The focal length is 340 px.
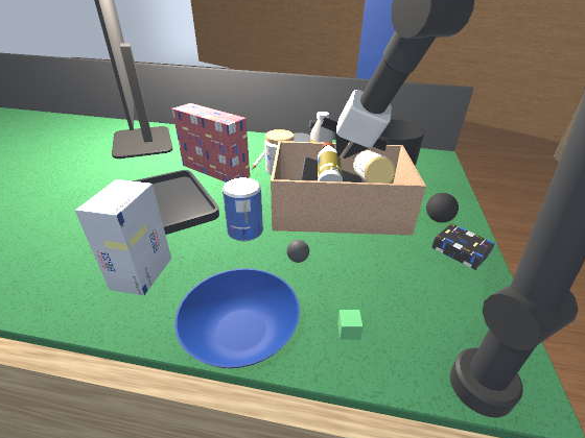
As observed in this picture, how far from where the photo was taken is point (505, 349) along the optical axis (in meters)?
0.36

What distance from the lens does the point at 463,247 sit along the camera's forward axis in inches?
25.03

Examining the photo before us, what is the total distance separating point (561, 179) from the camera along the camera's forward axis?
0.28 meters

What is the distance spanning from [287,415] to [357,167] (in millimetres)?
607

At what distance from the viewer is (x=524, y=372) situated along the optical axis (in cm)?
45.8

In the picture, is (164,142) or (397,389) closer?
(397,389)

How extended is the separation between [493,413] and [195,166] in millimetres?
826

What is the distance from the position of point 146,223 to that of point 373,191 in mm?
410

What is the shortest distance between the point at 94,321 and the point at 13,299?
0.510 feet

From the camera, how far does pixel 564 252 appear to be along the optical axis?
0.29 meters

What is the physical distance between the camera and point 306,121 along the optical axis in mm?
1178

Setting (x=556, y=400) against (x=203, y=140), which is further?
(x=203, y=140)

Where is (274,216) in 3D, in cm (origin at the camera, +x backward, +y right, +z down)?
(-69.9, -3.8, -0.5)

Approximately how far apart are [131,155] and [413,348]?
0.91 m

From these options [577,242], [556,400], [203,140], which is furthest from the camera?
[203,140]

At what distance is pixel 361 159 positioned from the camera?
29.67 inches

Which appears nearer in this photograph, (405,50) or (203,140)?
(405,50)

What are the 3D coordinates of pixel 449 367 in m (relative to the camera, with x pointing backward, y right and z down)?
(-0.465, 0.219, 0.208)

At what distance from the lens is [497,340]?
14.56 inches

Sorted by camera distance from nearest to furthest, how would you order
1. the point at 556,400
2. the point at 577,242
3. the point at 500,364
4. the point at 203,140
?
the point at 577,242 → the point at 500,364 → the point at 556,400 → the point at 203,140

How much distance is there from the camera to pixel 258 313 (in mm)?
535

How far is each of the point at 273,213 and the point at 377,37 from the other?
4.897 feet

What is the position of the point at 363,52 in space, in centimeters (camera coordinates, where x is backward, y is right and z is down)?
(-180.6, 37.8, -89.4)
